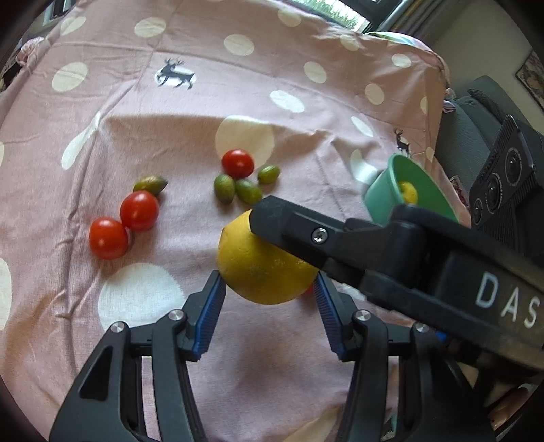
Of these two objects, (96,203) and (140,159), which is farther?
(140,159)

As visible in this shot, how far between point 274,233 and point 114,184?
0.15 m

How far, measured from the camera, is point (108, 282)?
0.11 metres

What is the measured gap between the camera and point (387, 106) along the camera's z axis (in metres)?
0.47

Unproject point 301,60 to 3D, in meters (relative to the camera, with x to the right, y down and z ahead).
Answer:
(0.067, -0.389, 0.386)

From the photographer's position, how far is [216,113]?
20.2 cm

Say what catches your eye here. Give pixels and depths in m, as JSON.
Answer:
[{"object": "green olive-like fruit", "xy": [150, 184], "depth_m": 0.149}, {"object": "pink dotted cloth", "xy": [170, 112], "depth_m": 0.175}]

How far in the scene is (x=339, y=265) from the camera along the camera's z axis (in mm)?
62

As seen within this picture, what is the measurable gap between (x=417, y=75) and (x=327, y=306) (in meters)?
0.73

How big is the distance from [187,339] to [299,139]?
0.23 m

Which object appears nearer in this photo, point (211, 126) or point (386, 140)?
point (211, 126)

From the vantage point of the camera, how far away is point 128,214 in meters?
0.12

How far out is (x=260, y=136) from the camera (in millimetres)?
218

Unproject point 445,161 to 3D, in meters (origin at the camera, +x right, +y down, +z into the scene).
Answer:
(0.615, -0.217, 0.528)

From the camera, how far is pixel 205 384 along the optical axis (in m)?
0.10

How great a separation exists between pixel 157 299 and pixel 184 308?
6.1cm

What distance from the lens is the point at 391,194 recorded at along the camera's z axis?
183 mm

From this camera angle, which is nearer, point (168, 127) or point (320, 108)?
point (168, 127)
